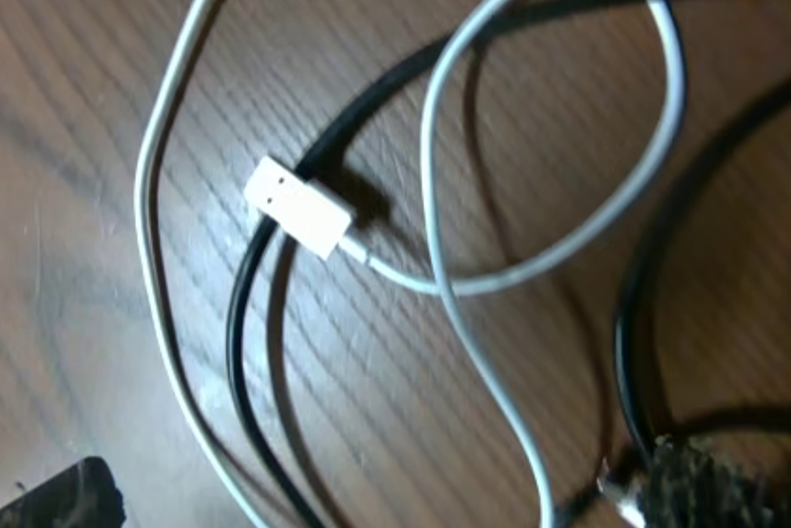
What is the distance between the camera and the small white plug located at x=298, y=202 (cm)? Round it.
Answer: Roughly 15 cm from the viewpoint.
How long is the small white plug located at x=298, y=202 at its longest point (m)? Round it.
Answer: It's 0.03 m long.
